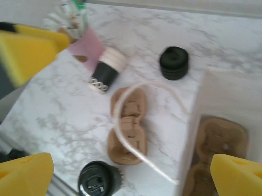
<question>quick check: the coffee at x=99, y=179 left or right of the tool tip
Answer in JSON.</question>
<answer>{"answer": "left"}</answer>
<question>Would you say the lids at x=174, y=62 is left or right of the gripper? Answer in JSON.</question>
<answer>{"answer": "right"}</answer>
<question>What's the distance to the lids at x=174, y=62 from the camera position? [m] Answer in JSON.</question>
<answer>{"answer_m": 0.454}</answer>
